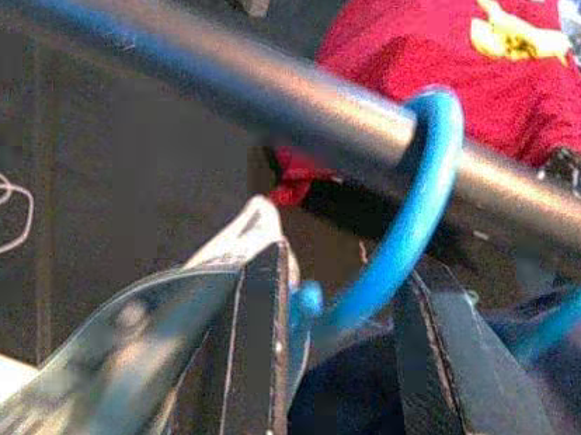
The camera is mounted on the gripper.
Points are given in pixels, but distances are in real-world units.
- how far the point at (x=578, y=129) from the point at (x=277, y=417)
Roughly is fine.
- Best guess: 49 inches.
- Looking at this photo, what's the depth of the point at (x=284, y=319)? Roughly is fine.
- That's 3 inches.
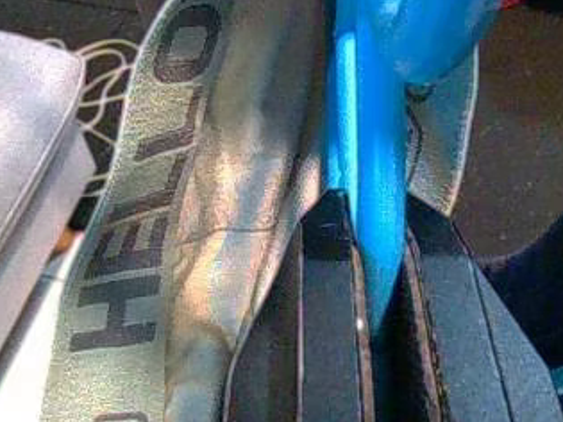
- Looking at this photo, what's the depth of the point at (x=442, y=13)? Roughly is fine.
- That's 2 inches.
